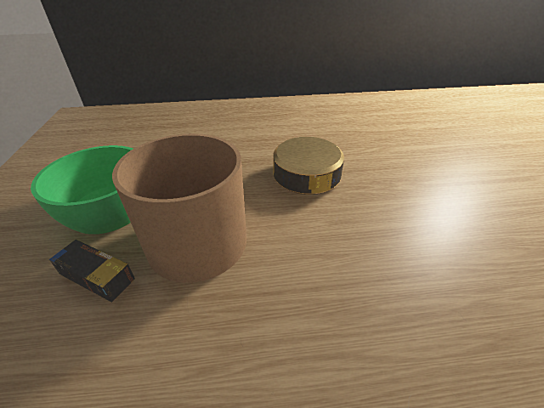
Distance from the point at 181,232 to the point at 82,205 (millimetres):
113 mm
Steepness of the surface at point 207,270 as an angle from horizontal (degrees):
89°
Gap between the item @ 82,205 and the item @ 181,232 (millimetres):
17 mm
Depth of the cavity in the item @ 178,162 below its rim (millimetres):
87 mm
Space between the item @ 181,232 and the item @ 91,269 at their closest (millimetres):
16 mm
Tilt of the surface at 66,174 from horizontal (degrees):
81°
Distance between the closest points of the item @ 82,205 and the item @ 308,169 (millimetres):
140 mm
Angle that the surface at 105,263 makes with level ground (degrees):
0°
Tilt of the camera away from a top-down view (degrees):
50°
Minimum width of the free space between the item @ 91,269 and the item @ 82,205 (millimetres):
16 mm
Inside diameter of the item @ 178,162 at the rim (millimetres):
93 mm
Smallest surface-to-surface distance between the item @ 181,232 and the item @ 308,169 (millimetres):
72 mm
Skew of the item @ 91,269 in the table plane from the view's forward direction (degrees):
63°
